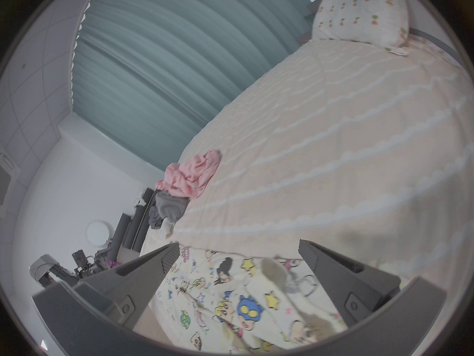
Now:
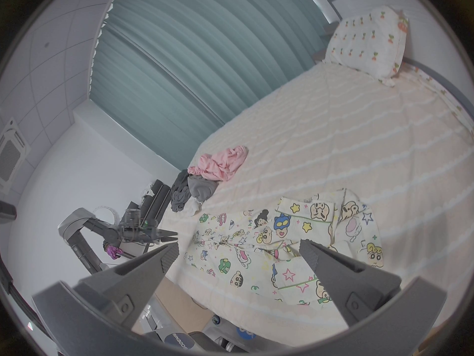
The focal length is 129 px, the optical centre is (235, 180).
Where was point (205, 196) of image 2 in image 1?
[174, 216]
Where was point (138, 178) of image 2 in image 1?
[128, 189]
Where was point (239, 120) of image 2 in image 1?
[220, 118]
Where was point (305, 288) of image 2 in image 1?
out of view
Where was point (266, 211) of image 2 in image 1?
[229, 261]
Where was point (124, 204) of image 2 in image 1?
[116, 217]
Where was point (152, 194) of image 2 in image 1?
[144, 203]
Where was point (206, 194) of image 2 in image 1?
[175, 214]
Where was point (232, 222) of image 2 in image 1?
[194, 263]
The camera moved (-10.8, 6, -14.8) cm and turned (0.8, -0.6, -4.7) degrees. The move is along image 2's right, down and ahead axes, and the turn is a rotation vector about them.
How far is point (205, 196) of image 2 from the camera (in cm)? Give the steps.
Same point in image 1: (174, 216)
Lens distortion: too large to triangulate
Estimated depth ~ 64.7 cm
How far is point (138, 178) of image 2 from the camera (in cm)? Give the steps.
Same point in image 1: (128, 189)
Lens distortion: too large to triangulate
Estimated depth ~ 219.8 cm
